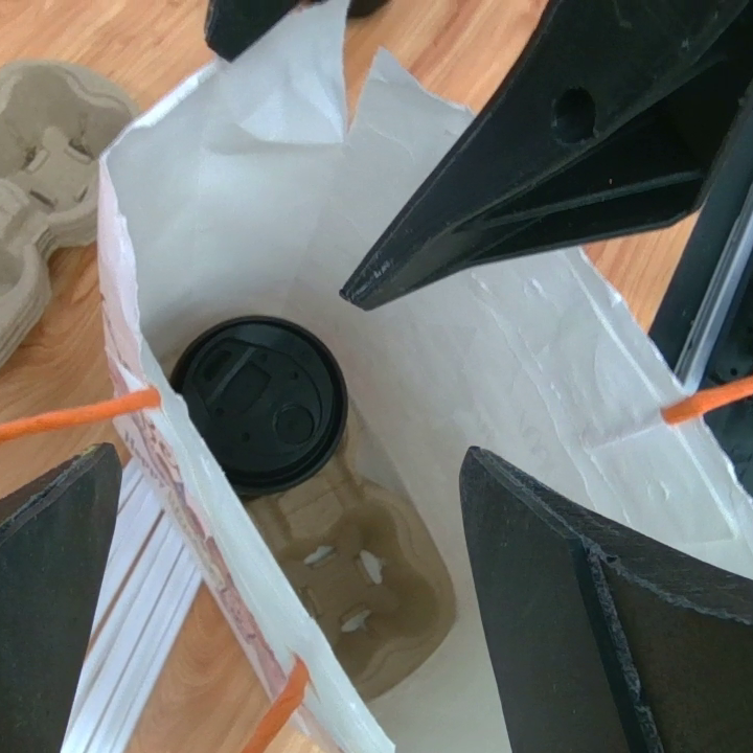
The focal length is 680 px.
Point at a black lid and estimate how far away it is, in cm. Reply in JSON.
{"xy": [260, 404], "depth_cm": 32.4}
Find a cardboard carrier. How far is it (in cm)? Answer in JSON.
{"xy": [369, 573], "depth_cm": 40.5}
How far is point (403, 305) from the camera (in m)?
0.314
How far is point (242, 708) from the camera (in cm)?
39.6
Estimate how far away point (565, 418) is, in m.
0.243
